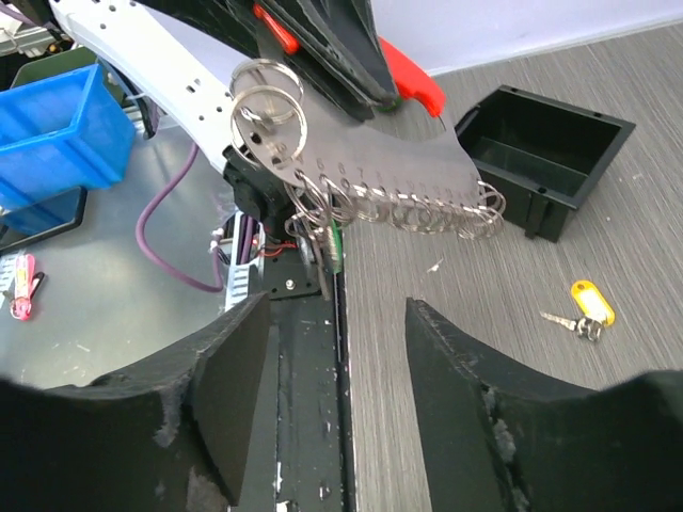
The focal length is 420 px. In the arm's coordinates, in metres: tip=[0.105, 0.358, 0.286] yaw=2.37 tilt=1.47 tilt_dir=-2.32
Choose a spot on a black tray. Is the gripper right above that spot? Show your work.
Black tray: pixel (544, 155)
Where the gripper would land: (404, 443)
Offset right in the picture ≈ 0.188 m
Offset up in the picture ≈ 0.301 m
Picture right, in the arm's axes = (cos(yaw), sin(yaw)) = (cos(2.37), sin(2.37)) = (-0.717, 0.697)
Picture up, in the arm's axes = (-sin(yaw), cos(yaw)) = (-0.697, -0.717)
Move = offset right × picture right + offset up × picture up = 0.188 × (-0.717, 0.697) + 0.301 × (-0.697, -0.717) = (-0.345, -0.085) m
Goal = tip + move = (0.105, 0.358) + (-0.345, -0.085) = (-0.240, 0.273) m
Length of the move = √((-0.345)² + (-0.085)²) = 0.355 m
Lined up (within 0.02 m)? 0.355 ≥ 0.02, so no
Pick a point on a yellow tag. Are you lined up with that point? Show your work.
Yellow tag: pixel (587, 307)
Where the gripper would land: (404, 443)
Offset right in the picture ≈ 0.180 m
Offset up in the picture ≈ 0.110 m
Picture right, in the arm's axes = (cos(yaw), sin(yaw)) = (cos(2.37), sin(2.37)) = (-0.717, 0.697)
Picture up, in the arm's axes = (-sin(yaw), cos(yaw)) = (-0.697, -0.717)
Move = offset right × picture right + offset up × picture up = 0.180 × (-0.717, 0.697) + 0.110 × (-0.697, -0.717) = (-0.206, 0.047) m
Goal = tip + move = (0.105, 0.358) + (-0.206, 0.047) = (-0.101, 0.405) m
Length of the move = √((-0.206)² + 0.047²) = 0.211 m
Lined up (within 0.02 m)? 0.211 ≥ 0.02, so no
